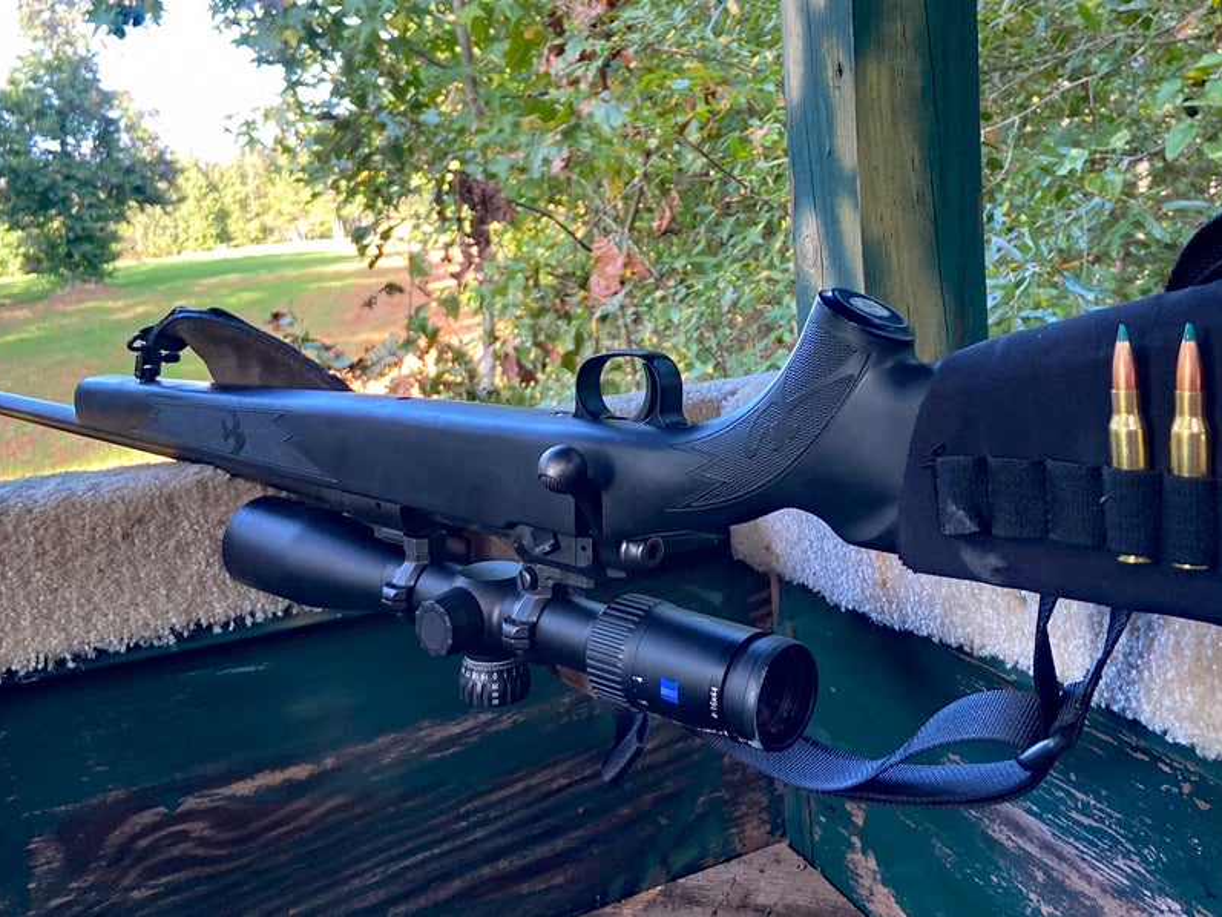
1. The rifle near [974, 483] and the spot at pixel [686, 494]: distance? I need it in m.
around 0.137 meters
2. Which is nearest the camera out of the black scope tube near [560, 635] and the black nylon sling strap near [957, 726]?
the black nylon sling strap
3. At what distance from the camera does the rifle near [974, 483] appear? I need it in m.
around 0.497 meters
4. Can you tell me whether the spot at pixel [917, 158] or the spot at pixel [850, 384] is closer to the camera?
the spot at pixel [850, 384]
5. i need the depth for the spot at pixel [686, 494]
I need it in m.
around 0.590 meters
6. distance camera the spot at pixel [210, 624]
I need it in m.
around 0.731 meters
